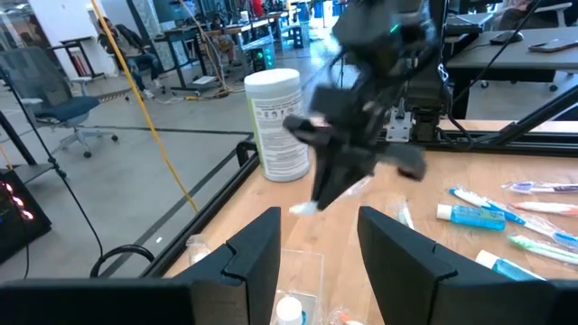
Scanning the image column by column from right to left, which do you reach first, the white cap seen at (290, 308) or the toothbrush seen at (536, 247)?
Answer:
the toothbrush
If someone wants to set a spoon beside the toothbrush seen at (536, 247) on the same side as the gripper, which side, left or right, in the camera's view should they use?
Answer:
left
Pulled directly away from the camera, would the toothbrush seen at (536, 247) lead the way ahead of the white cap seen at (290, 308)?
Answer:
yes
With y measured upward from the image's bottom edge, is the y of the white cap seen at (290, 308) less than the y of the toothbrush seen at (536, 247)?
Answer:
yes
